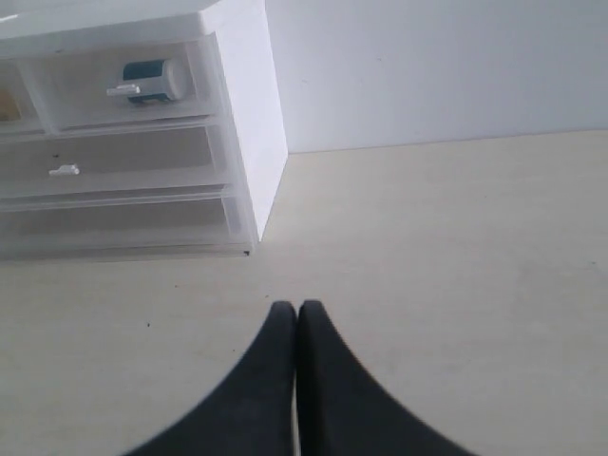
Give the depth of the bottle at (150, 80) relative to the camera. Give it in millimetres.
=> 428 mm.
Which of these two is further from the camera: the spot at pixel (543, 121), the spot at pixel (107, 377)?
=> The spot at pixel (543, 121).
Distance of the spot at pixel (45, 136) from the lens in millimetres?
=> 463 mm.
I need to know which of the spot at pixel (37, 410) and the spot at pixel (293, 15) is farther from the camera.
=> The spot at pixel (293, 15).
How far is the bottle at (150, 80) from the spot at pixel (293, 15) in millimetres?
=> 248 mm.
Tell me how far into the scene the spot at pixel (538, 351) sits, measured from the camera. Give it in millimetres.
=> 338 mm.
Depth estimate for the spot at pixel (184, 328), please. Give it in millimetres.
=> 407 mm.
